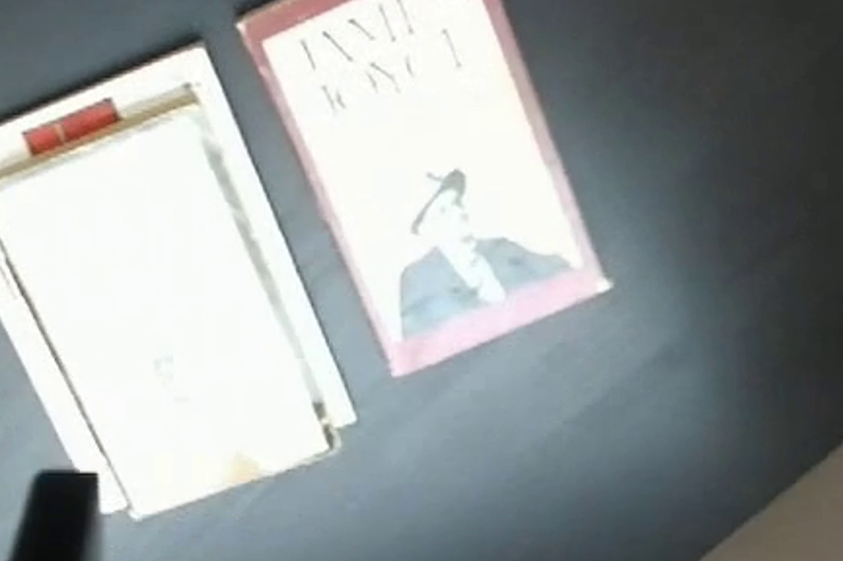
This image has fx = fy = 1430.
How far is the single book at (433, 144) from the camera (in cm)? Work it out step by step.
Actual size ≈ 10.6 cm
Edges: (316, 195), (536, 101)
Size in pixels = √((536 - 316)² + (195 - 101)²) = 239 px
Distance = focal length · actual size / size in pixels = 1430 · 10.6 / 239 = 63.4 cm
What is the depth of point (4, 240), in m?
0.650
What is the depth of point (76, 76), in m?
0.625
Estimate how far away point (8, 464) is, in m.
0.697
